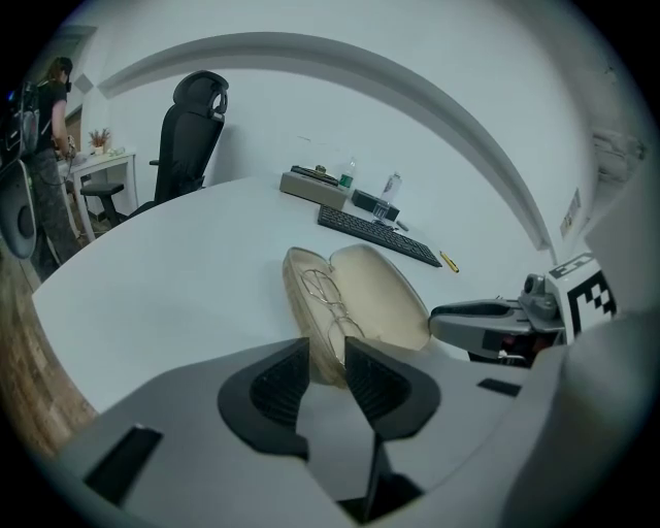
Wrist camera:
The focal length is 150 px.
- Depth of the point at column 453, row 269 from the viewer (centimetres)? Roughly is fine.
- 52 cm or so.
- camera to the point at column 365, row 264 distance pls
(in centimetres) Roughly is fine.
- Approximately 20 cm.
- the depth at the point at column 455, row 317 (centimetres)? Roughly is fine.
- Roughly 13 cm.
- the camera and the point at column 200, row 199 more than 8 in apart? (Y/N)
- Y.
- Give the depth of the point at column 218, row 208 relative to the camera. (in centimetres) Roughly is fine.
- The depth is 28 cm.
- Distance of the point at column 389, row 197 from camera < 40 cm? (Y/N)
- N.
